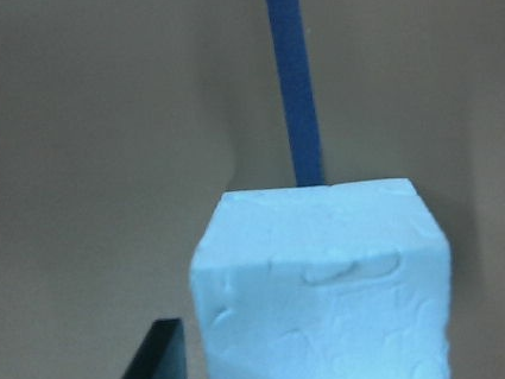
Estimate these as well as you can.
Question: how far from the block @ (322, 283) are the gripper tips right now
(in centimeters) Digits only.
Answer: 4

